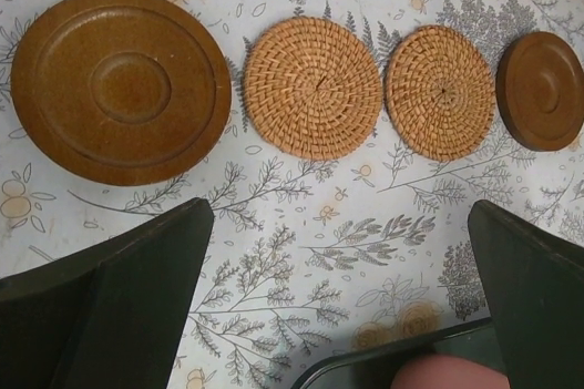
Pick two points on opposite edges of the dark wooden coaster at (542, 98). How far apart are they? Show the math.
True size ~ 10.6 cm
Edges: (541, 32), (541, 150)
Apparent size = 150 - 32 = 118 px
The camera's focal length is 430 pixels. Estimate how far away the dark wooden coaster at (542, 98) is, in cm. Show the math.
Distance = focal length * true size / apparent size = 430 * 10.6 / 118 = 38.6 cm
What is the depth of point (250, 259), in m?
0.273
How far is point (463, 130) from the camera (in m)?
0.348
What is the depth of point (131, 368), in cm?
9.5
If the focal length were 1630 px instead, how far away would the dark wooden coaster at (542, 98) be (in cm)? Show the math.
Distance = focal length * true size / apparent size = 1630 * 10.6 / 118 = 146.4 cm
